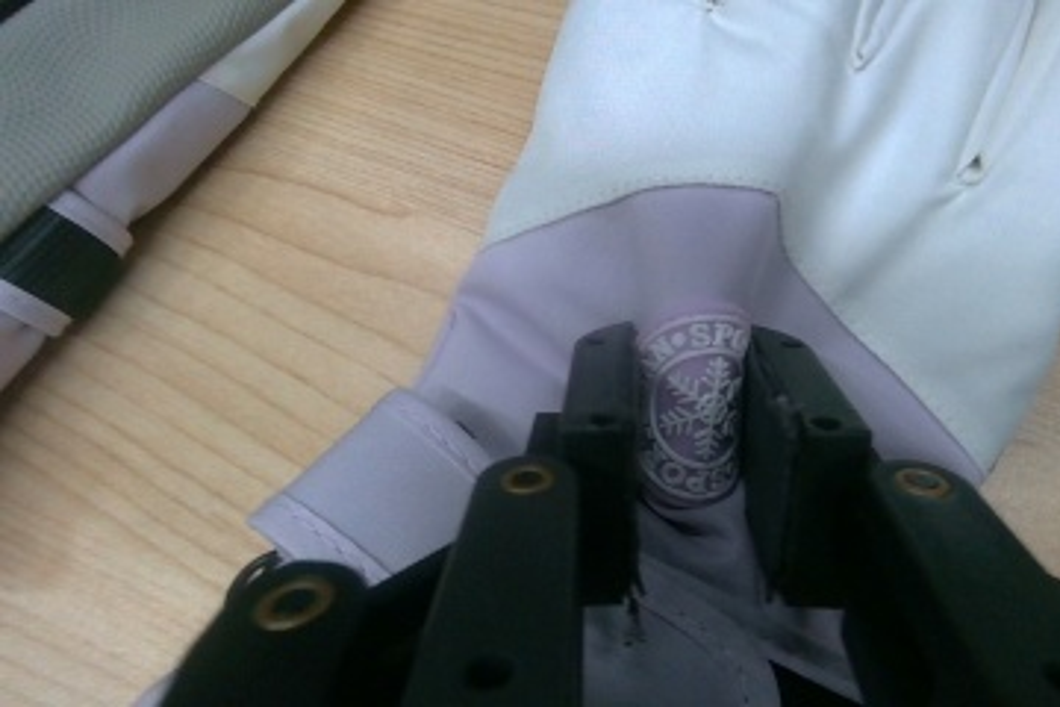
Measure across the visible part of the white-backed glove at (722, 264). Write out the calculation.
Actual size ≈ 9.8 cm
Edge pixels: (528, 145), (1005, 438)
Apparent size = √((1005 - 528)² + (438 - 145)²) = 560 px
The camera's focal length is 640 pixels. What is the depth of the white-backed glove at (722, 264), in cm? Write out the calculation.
Depth = focal length · actual size / apparent size = 640 · 9.8 / 560 = 11.2 cm
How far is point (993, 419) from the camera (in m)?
0.102
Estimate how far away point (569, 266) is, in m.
0.109
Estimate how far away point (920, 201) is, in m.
0.112
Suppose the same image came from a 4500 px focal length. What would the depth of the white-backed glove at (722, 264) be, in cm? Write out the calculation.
Depth = focal length · actual size / apparent size = 4500 · 9.8 / 560 = 78.8 cm
